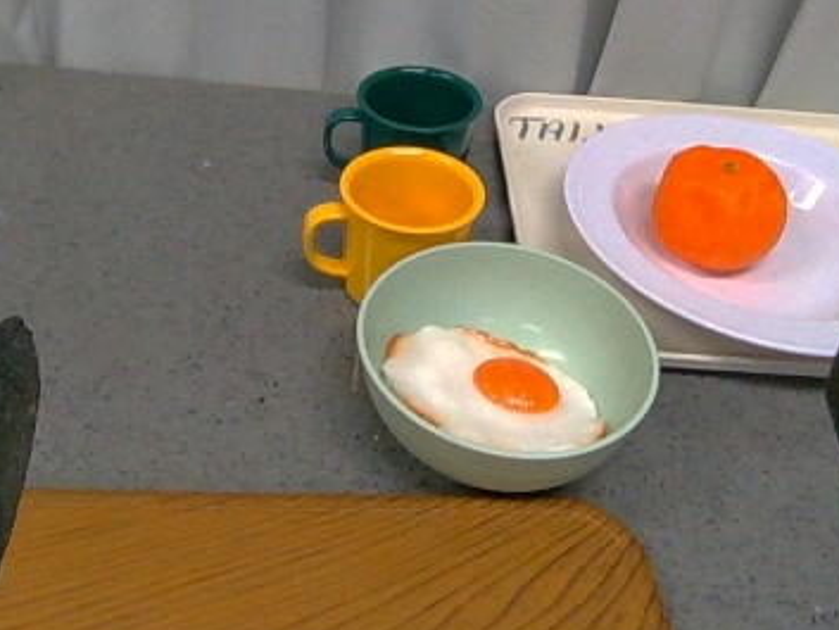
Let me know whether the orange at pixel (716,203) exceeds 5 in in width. no
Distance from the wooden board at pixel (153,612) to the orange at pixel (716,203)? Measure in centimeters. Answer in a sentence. A straight line from the orange at pixel (716,203) to the wooden board at pixel (153,612) would be 36.2 cm long.
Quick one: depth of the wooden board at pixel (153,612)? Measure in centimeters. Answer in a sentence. The wooden board at pixel (153,612) lies at roughly 35.2 cm from the camera.
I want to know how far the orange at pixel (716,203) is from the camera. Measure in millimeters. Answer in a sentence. The orange at pixel (716,203) has a depth from the camera of 528 mm.
